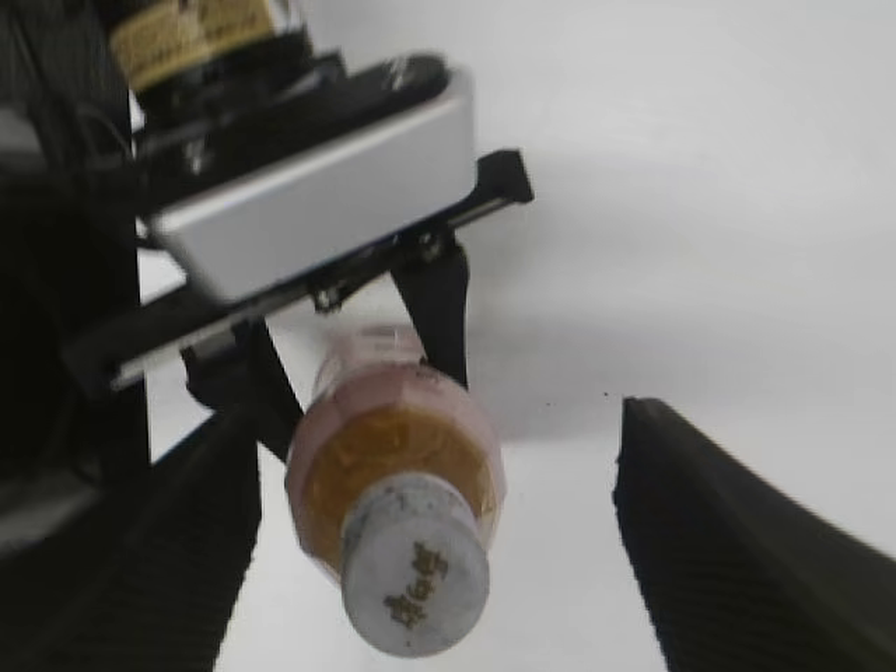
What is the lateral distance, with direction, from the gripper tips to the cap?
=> Left by 0.6 cm
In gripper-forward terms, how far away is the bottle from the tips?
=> Roughly 4.2 cm
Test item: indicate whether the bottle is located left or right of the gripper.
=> Left
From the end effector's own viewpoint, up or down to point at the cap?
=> Down
